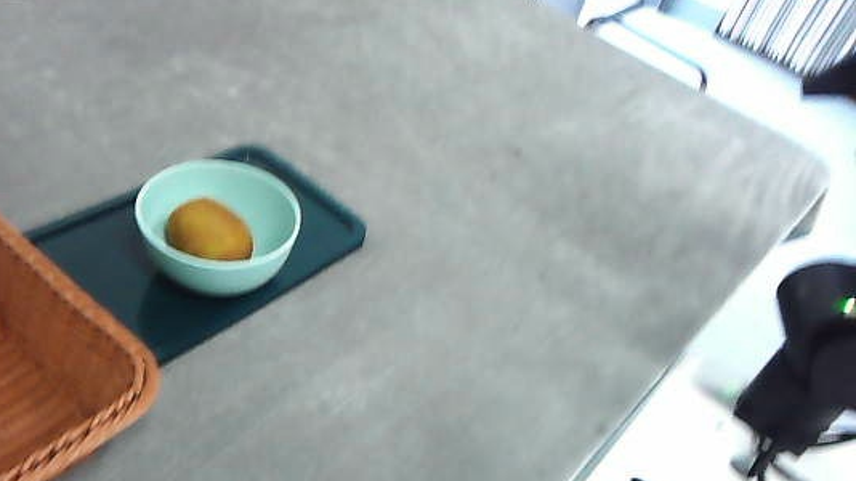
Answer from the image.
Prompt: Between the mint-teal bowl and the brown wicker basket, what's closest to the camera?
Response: The brown wicker basket.

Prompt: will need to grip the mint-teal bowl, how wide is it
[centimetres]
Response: 12.3 cm.

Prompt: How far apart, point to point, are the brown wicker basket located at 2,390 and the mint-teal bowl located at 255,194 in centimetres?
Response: 24.0 cm.

